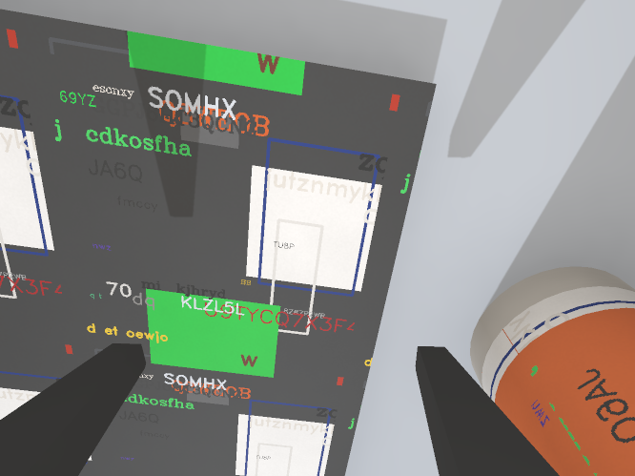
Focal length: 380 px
Q1. Which of the point at (53, 72) and the point at (396, 337) is closer to the fingertips?
A1. the point at (396, 337)

Q2. Approach-axis distance from fingertips to the book at (199, 256), please. Give it in inches. Roughly is fine.
A2. 1 in

Q3. Follow the gripper's pointing line: does it get within 2 in of the book at (199, 256)? True or false?
A3. true

Q4. What horizontal-and-vertical displacement aligns the gripper with the point at (529, 88)? Give it in inches. Roughly is fine.
A4. right 3 in, up 3 in

Q5. Compute the distance along the gripper's forward axis from the finger tips to the point at (529, 88). Give it in inches. Roughly is fine.
A5. 2 in

